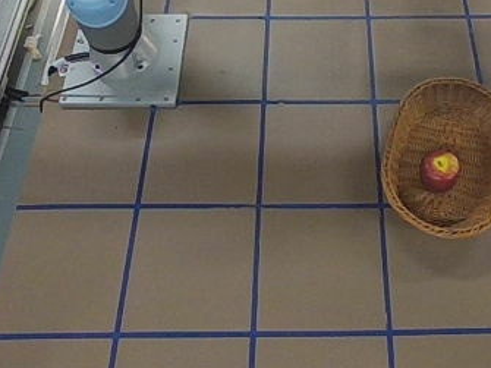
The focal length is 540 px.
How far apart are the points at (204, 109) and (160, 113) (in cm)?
9.5
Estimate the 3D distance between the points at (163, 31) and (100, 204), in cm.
43.1
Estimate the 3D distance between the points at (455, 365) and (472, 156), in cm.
39.9
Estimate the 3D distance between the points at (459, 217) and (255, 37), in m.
0.61
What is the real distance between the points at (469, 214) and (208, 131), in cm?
55.7
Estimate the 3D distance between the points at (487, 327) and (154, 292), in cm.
59.7
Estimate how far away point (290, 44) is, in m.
1.26
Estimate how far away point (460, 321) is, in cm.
95.2
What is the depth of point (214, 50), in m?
1.26
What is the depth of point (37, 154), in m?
1.12
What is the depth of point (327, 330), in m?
0.95
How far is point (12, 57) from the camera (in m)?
2.12
